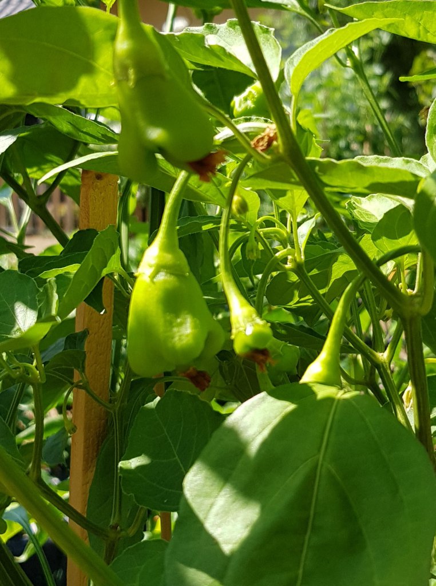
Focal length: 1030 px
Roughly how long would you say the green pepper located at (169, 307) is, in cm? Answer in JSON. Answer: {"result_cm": 7.4}
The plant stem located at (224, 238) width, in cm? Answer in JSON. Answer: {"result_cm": 0.3}
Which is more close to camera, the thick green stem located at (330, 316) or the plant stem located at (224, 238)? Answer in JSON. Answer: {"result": "plant stem"}
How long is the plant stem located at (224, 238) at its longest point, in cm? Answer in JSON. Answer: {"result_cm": 5.6}
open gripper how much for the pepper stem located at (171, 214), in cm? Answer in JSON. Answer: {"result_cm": 0.6}
